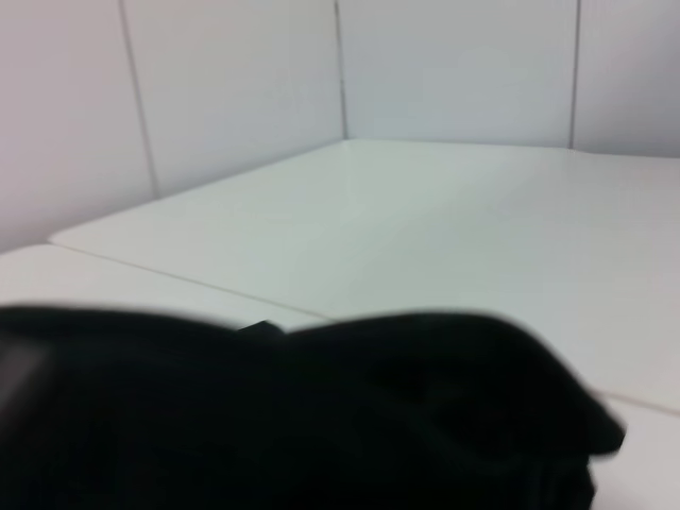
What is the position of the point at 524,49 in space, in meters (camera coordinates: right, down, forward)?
(0.257, -0.300, 0.940)

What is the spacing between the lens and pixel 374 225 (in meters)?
0.702

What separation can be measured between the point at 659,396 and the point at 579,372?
0.148 ft

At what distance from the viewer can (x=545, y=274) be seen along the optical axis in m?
0.532

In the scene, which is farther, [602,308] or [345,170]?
[345,170]

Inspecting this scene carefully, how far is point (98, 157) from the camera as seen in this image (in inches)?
32.79

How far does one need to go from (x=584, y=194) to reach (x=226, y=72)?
21.19 inches

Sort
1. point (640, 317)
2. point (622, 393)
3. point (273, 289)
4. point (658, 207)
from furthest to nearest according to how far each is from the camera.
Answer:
1. point (658, 207)
2. point (273, 289)
3. point (640, 317)
4. point (622, 393)

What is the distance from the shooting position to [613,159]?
88.5cm

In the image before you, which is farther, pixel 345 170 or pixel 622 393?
pixel 345 170

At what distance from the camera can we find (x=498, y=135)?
3.314ft

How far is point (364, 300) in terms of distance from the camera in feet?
1.693

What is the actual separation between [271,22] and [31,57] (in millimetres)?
377

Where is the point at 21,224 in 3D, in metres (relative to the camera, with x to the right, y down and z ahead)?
(-0.388, -0.038, 0.777)

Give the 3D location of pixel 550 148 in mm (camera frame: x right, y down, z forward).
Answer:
(307, -163, 974)

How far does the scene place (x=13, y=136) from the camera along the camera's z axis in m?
0.751

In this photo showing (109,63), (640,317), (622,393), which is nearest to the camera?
(622,393)

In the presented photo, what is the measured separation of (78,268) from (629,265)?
52.2 cm

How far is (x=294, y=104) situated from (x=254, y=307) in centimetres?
62.3

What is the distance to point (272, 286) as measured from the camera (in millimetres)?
563

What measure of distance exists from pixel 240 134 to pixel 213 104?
6.8 centimetres

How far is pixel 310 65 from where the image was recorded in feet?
3.542

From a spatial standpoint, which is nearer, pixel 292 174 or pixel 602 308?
pixel 602 308
